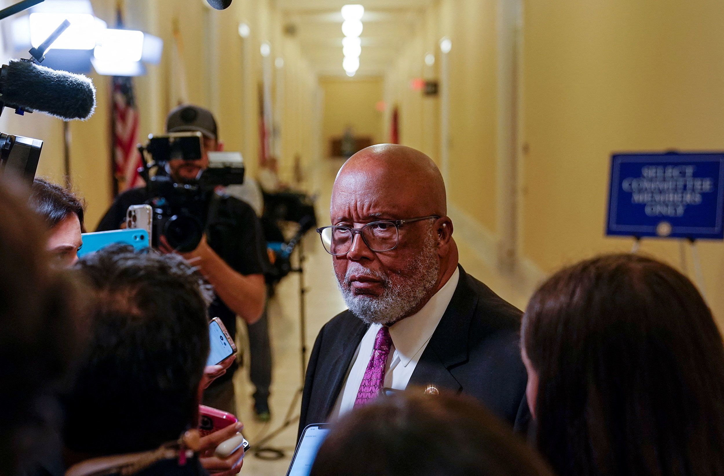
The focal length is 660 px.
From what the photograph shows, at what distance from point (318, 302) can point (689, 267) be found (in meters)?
3.87

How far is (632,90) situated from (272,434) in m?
3.00

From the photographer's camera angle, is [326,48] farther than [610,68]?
Yes

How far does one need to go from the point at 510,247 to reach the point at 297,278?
2.61 m

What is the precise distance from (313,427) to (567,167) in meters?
4.72

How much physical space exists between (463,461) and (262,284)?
216 cm

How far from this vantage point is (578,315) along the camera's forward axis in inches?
34.7

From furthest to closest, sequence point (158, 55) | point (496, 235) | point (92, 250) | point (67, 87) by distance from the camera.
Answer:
point (496, 235), point (158, 55), point (92, 250), point (67, 87)

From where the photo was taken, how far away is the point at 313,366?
1.69 metres

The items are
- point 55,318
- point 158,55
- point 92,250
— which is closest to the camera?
point 55,318

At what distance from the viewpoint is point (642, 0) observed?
395cm

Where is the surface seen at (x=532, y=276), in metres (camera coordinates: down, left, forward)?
(0.40, -1.75, 6.75)

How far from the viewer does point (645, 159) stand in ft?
11.3

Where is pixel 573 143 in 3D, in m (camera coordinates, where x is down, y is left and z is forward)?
(-0.77, -1.72, 5.36)

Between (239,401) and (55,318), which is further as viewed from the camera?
(239,401)

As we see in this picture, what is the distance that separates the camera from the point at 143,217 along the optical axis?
5.44 ft

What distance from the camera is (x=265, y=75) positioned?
12547 millimetres

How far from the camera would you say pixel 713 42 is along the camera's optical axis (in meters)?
3.10

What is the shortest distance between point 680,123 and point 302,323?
2400mm

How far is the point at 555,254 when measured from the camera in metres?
5.87

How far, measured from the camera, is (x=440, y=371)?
1407mm

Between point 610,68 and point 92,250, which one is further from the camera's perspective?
point 610,68

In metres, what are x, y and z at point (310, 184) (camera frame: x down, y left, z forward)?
(-1.65, 1.58, 20.31)
